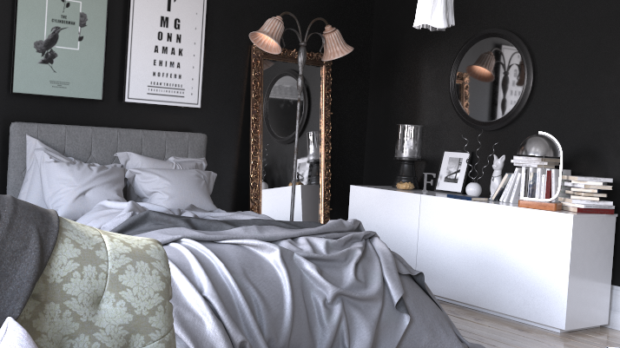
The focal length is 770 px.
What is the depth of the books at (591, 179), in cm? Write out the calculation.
Endpoints: (566, 178), (612, 181)
Actual span ≈ 35.9 cm
Span in the image = √((612 − 566)² + (181 − 178)²) = 46 px
Distance from the camera = focal length × actual span ÷ span in the image = 770 × 35.9 ÷ 46 = 600.9 cm
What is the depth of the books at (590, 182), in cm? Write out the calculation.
Endpoints: (570, 182), (611, 182)
Actual span ≈ 31.3 cm
Span in the image = 611 − 570 = 41 px
Distance from the camera = focal length × actual span ÷ span in the image = 770 × 31.3 ÷ 41 = 587.8 cm
